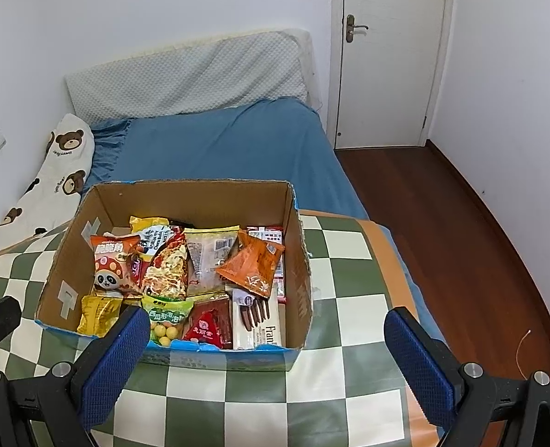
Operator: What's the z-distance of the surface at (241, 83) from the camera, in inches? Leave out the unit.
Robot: 58.3
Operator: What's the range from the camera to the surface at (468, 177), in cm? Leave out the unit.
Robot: 164.7
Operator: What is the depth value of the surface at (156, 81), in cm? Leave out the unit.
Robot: 138.6
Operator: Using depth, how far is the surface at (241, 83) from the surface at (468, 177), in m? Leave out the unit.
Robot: 1.618
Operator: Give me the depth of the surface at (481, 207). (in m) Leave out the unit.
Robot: 1.558
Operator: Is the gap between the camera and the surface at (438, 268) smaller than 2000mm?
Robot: yes
